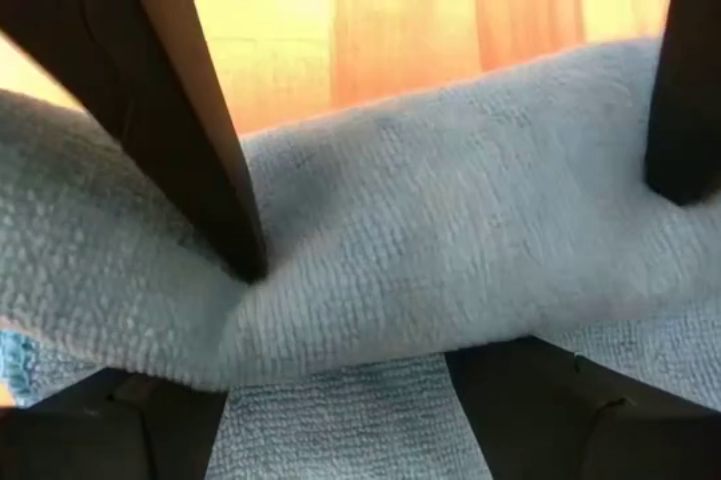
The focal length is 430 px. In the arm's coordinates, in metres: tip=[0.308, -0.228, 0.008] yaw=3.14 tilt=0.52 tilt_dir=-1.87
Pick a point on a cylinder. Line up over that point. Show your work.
Cylinder: at (405, 254)
Spot straight below the gripper: (340, 319)
Offset right in the picture ≈ 0.006 m
Offset up in the picture ≈ 0.013 m
Picture right, in the arm's axes = (cos(yaw), sin(yaw)) = (cos(3.14), sin(3.14)) = (-1.000, 0.002)
Picture up, in the arm's axes = (-sin(yaw), cos(yaw)) = (-0.002, -1.000)
Move = offset right * picture right + offset up * picture up = 0.006 * (-1.000, 0.002) + 0.013 * (-0.002, -1.000) = (-0.006, -0.013) m
Target = tip + move = (0.308, -0.228) + (-0.006, -0.013) = (0.302, -0.241) m
Length of the move = sqrt((-0.006)^2 + (-0.013)^2) = 0.014 m
Lined up already (within 0.02 m)? 0.014 < 0.02, so yes
